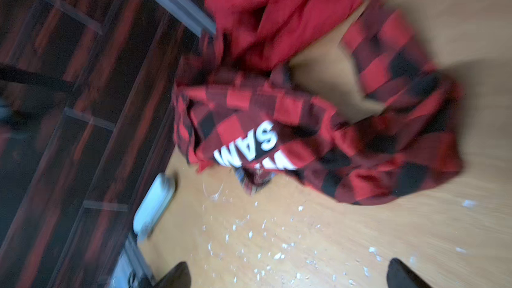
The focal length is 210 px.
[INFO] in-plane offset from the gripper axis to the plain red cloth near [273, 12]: Left: 1.2 centimetres; up: 13.2 centimetres.
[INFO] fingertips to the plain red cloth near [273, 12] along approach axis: 36.5 centimetres.
